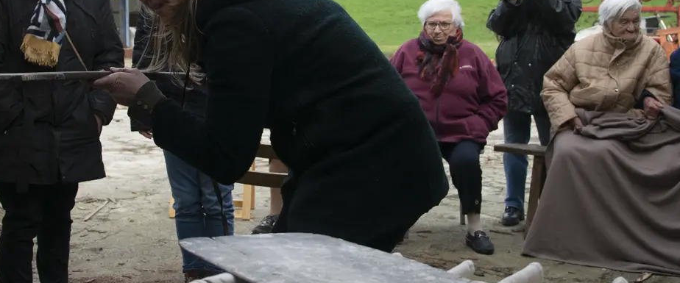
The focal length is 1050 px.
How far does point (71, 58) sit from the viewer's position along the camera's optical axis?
3.90 meters

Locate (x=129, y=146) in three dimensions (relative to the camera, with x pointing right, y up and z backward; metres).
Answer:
(-1.83, -0.04, -9.08)

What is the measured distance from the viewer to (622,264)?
5402 millimetres

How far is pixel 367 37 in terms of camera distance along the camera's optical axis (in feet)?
8.26

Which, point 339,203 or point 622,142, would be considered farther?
point 622,142

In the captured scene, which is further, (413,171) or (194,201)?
(194,201)

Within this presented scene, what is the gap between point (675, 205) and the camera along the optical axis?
540 centimetres

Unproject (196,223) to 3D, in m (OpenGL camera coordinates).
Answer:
(-0.64, -0.37, -4.70)

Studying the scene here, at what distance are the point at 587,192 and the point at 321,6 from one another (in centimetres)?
342

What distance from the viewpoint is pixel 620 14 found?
18.6 ft

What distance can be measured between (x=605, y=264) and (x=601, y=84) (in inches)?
38.3

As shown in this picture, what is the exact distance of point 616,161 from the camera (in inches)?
216

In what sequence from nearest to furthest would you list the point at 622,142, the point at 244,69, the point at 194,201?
the point at 244,69 < the point at 194,201 < the point at 622,142

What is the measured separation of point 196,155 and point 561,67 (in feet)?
12.6

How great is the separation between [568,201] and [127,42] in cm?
1136

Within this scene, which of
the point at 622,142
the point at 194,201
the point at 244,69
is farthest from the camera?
the point at 622,142

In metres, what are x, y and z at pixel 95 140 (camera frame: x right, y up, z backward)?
(-0.92, 0.00, -3.92)

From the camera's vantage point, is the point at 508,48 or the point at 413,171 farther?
the point at 508,48

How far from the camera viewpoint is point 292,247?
2.03 metres

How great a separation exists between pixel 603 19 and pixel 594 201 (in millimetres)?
1001

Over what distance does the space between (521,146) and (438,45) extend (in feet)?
2.47

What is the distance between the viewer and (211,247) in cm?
199

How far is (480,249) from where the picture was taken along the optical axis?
563 centimetres
